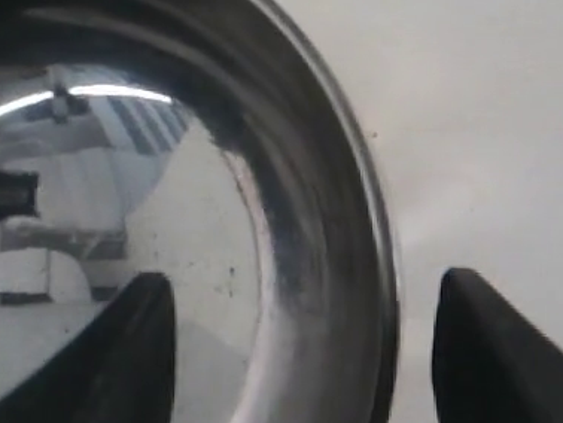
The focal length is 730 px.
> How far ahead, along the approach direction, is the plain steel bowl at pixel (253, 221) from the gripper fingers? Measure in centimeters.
3.7
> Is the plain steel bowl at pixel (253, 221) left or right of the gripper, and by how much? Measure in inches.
left 0.4
